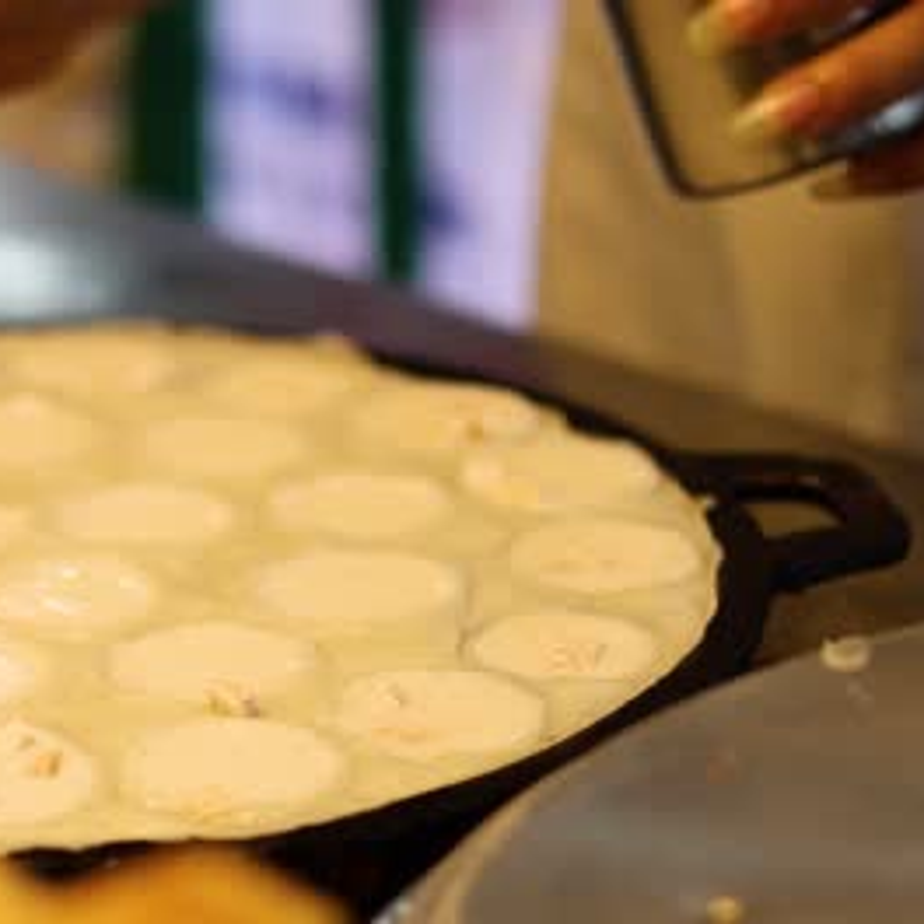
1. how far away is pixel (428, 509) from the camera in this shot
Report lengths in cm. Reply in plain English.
Pixel (428, 509) appears at a camera distance of 86.4cm.
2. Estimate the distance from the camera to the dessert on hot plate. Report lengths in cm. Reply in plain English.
The dessert on hot plate sits 83.2cm from the camera.
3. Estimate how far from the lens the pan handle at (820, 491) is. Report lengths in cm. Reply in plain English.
The depth of the pan handle at (820, 491) is 85.1cm.
